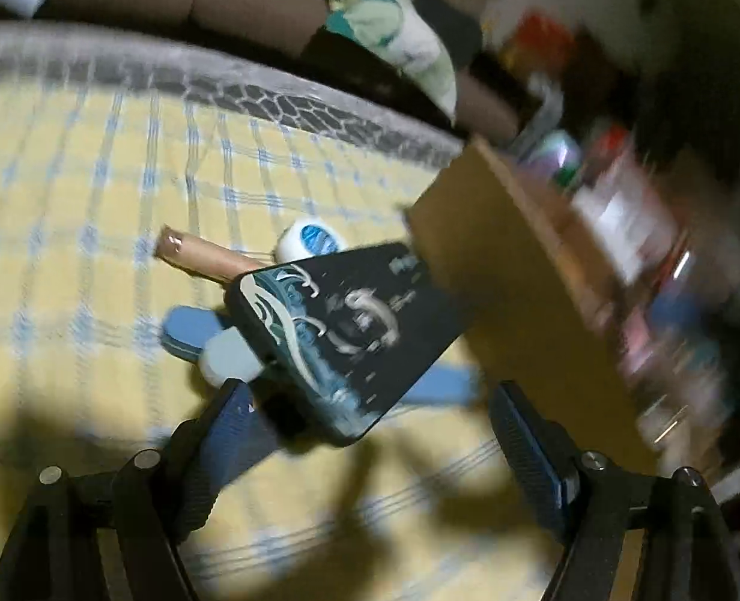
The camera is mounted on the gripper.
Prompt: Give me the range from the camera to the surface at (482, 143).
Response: 0.247 meters

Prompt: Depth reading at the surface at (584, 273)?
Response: 0.378 meters

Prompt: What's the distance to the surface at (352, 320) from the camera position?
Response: 0.160 meters

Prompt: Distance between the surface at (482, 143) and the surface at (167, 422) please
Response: 0.260 meters

